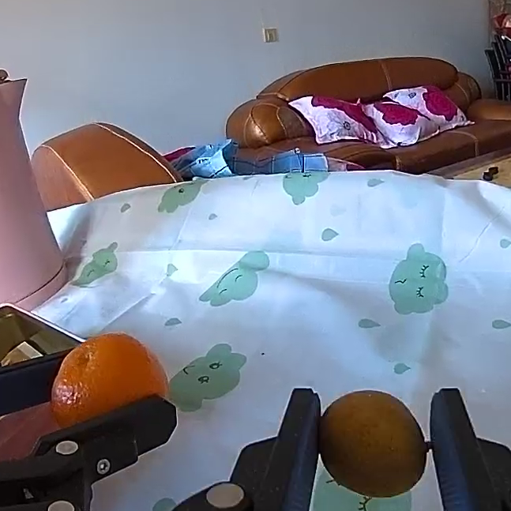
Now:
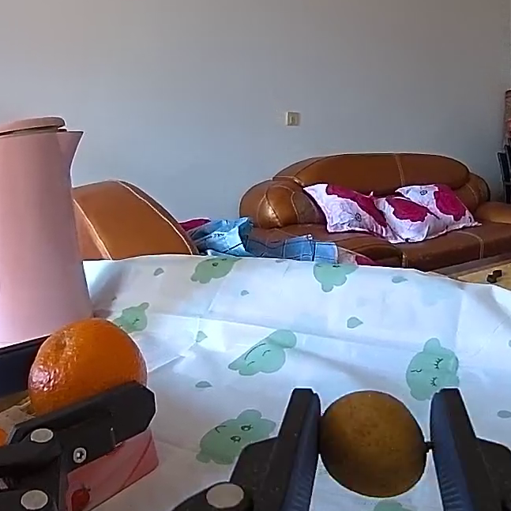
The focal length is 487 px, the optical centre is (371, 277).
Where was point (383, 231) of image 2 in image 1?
[374, 137]
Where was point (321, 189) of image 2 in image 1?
[306, 102]
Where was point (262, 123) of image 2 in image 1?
[239, 43]
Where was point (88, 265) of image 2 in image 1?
[55, 214]
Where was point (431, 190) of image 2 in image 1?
[420, 92]
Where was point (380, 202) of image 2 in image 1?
[368, 109]
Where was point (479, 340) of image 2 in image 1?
[468, 241]
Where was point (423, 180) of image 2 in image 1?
[411, 83]
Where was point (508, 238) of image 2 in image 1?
[502, 134]
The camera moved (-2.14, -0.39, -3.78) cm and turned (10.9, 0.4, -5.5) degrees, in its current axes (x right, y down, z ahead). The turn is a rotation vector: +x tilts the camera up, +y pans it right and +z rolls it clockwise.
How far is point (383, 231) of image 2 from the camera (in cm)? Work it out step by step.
Same point in image 1: (374, 137)
Lens distortion: small
With the camera's turn undone = (374, 137) rotated by (-10.9, -0.4, 5.5) degrees = (379, 234)
Parallax in x = 379 - 383 = -4 px, too small to triangulate
Depth by eye ~ 260.9 cm
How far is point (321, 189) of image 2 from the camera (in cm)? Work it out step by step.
Same point in image 1: (306, 102)
Lens distortion: too large to triangulate
Depth by eye ~ 266.5 cm
